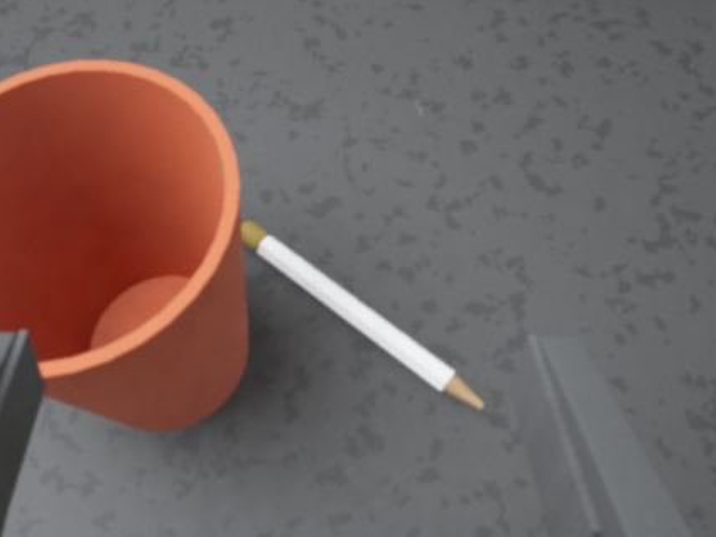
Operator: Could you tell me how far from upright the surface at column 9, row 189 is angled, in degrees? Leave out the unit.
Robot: 7
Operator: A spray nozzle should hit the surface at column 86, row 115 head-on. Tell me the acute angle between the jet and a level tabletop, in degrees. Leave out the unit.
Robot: 7
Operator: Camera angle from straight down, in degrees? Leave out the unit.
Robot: 25
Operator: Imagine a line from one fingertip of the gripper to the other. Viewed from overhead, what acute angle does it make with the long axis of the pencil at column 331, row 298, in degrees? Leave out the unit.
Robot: 41
